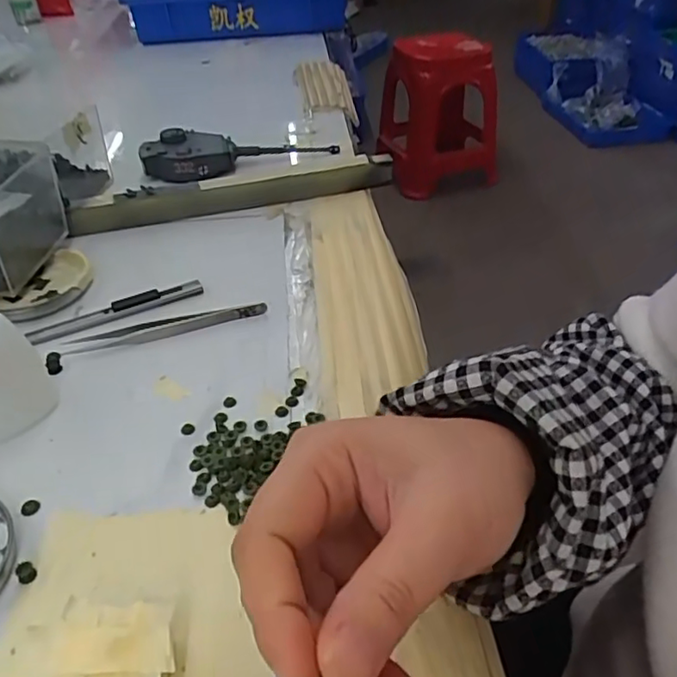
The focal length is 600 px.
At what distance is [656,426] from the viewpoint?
29.0cm

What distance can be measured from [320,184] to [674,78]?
2.495 metres

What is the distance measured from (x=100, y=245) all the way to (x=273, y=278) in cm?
14.6

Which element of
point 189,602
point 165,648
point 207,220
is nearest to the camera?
point 165,648

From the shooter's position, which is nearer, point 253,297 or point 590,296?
point 253,297

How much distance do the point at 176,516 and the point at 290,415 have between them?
80mm

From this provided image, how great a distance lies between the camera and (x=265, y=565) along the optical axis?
16.0 cm

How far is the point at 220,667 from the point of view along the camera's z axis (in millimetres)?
233

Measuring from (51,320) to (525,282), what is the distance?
183.5cm

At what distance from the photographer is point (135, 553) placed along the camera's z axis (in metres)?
0.271

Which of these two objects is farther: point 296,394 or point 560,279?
point 560,279

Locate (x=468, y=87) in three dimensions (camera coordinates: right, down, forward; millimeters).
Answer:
(478, -920, 2186)

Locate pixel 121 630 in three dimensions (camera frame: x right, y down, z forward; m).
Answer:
(-0.076, 0.102, 0.212)

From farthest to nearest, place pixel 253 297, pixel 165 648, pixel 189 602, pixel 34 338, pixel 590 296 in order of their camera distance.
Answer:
pixel 590 296
pixel 253 297
pixel 34 338
pixel 189 602
pixel 165 648

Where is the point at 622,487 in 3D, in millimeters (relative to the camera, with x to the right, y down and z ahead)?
(114, 59, 241)

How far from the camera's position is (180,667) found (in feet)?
0.765

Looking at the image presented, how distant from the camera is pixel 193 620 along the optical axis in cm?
24.7

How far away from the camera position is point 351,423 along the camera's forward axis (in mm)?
204

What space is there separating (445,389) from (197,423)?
16.0cm

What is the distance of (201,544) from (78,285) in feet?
0.763

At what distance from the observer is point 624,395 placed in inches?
12.04

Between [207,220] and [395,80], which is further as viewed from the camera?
[395,80]

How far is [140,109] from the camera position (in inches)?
41.61
